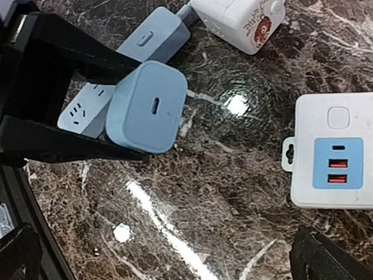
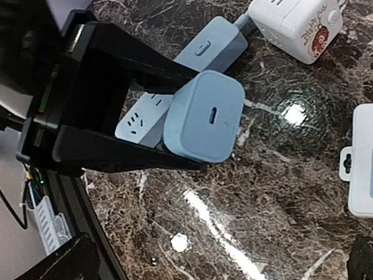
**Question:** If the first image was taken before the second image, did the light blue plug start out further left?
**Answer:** yes

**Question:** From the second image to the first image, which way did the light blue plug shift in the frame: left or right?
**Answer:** left

